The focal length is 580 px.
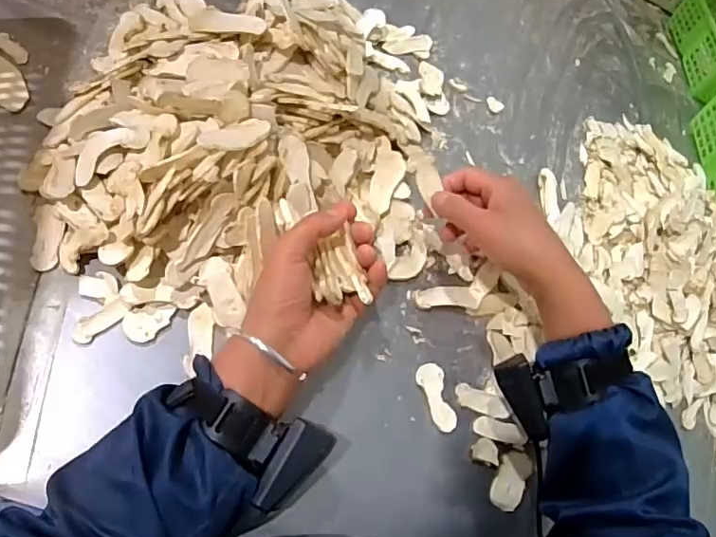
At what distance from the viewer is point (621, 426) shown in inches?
14.50

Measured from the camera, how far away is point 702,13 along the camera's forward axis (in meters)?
0.78

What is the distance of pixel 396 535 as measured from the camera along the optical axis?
43.2cm

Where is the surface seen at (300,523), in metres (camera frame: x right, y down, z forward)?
(-0.042, 0.200, 0.422)

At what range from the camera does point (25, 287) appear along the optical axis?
415mm

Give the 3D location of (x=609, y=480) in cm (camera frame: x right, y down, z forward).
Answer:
(18.2, 15.1, 36.9)

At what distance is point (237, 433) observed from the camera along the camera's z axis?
0.36 metres

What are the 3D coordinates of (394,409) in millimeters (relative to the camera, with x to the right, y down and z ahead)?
(31, 116, 468)

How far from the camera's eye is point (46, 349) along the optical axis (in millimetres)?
403

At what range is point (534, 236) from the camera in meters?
0.44

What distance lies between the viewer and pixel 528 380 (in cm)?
44.6

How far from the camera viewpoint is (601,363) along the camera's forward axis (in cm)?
40.6

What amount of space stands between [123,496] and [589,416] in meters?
0.32

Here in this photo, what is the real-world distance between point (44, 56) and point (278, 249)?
33.5cm
